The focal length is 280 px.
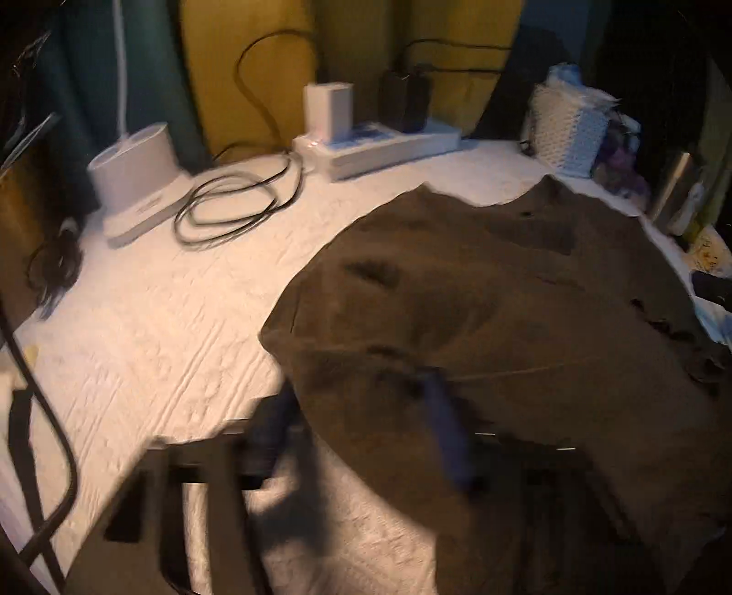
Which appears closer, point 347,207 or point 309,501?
point 309,501

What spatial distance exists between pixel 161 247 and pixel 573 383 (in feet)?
0.961

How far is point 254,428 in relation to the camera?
0.076 m

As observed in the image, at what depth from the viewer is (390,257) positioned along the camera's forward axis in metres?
0.147

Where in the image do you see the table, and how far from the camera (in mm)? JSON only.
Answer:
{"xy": [160, 343], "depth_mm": 129}

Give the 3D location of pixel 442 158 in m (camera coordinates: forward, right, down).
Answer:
(0.280, 0.089, -0.163)

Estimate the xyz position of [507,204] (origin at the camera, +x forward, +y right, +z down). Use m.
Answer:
(0.223, 0.132, -0.090)

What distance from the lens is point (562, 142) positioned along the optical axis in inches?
10.25

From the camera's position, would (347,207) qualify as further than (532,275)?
Yes

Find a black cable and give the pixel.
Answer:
(72, 459)

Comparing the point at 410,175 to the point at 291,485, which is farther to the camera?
the point at 410,175

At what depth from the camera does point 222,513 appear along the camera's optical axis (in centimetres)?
4.3

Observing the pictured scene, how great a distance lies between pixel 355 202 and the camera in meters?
0.214

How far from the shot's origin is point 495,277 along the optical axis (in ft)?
0.522

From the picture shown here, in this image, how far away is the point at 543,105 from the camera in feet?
0.851

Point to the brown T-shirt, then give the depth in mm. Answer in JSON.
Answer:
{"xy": [503, 321], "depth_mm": 140}

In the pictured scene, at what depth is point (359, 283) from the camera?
0.137 metres

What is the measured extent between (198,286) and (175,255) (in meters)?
0.044

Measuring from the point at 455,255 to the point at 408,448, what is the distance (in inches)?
4.66

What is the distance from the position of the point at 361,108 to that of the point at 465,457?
1.068 feet
